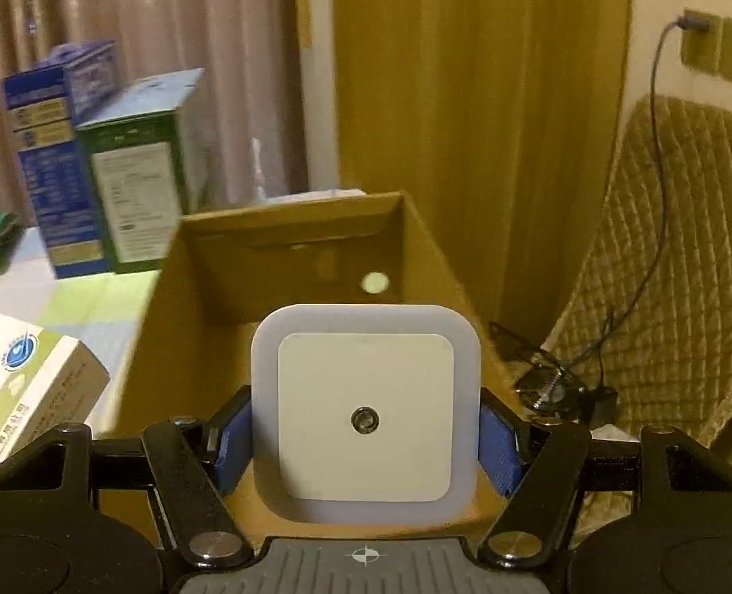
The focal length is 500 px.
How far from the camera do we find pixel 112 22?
49.24 inches

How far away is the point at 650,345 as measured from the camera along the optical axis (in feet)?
2.25

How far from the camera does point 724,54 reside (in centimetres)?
52.0

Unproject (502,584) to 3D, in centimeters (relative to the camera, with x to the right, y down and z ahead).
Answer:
(1.6, 3.4, 5.2)

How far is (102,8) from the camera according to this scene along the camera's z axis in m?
1.21

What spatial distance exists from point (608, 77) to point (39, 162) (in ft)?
2.88

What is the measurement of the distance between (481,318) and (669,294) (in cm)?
41.3

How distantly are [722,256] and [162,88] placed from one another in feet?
2.55

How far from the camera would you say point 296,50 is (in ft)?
4.55

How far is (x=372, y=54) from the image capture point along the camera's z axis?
0.68 metres

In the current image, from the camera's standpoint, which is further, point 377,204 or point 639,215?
point 639,215

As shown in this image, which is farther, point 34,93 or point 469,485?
point 34,93

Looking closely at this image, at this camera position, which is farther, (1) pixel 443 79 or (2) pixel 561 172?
(2) pixel 561 172

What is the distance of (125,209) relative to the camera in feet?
1.86

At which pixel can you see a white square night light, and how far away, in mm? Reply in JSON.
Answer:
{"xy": [364, 414], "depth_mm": 126}

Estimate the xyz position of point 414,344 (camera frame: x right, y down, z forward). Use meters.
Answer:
(0.012, 0.012, 0.127)

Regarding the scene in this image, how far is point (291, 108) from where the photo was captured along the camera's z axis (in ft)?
4.85

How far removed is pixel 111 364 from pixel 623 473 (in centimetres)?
50.2

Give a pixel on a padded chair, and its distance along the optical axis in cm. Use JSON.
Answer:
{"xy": [701, 268], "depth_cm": 57.8}
